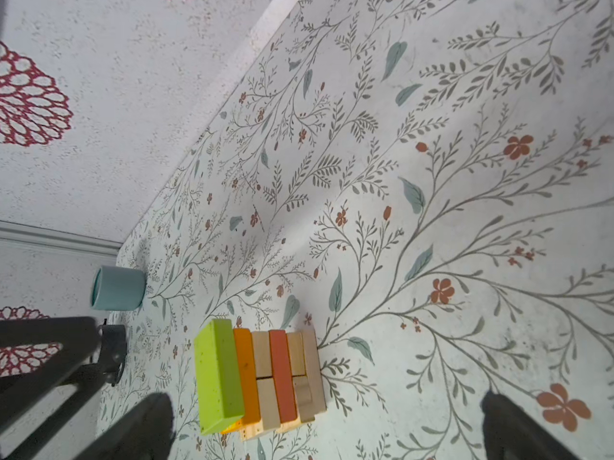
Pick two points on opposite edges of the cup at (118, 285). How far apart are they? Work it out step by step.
True size ≈ 7.4 cm
Endpoints: (116, 310), (120, 267)
Apparent size = √((120 − 116)² + (310 − 267)²) = 43 px
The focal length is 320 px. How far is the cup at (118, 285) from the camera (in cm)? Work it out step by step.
Distance from the camera = focal length × true size / apparent size = 320 × 7.4 / 43 = 55.1 cm
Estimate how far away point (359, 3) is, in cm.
31.9
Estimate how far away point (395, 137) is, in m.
0.25
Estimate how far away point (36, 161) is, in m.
0.61
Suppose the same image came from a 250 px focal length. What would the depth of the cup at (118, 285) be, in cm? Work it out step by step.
Distance from the camera = focal length × true size / apparent size = 250 × 7.4 / 43 = 43.0 cm
